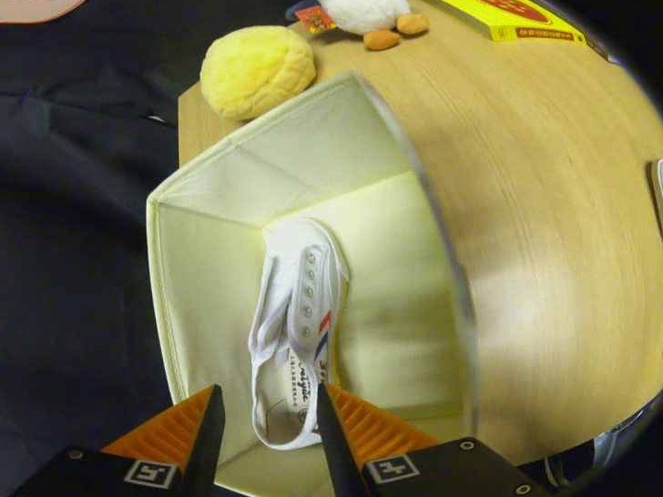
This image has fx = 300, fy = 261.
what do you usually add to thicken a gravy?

flour or cornstarch

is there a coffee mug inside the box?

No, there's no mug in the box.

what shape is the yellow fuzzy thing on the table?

roughly round, like a ball

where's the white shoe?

inside the open fabric box

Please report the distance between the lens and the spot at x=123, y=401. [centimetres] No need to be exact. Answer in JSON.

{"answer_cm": 50}

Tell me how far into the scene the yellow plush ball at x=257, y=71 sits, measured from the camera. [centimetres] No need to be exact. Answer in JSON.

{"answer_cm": 28}

